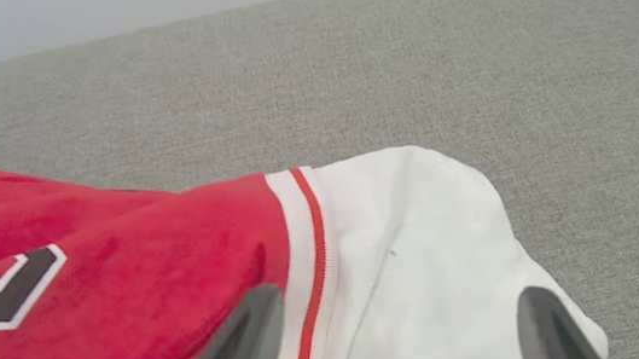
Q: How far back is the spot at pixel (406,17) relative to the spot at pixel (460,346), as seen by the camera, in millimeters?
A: It's 175mm deeper.
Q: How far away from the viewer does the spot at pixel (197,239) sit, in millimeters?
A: Approximately 190mm.
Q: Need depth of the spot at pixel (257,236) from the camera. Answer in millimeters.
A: 195mm.
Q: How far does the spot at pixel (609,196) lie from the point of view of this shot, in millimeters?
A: Estimated at 238mm.
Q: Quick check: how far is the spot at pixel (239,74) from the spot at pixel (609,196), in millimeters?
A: I get 207mm.
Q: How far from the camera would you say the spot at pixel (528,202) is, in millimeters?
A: The camera is 243mm from the spot at pixel (528,202).
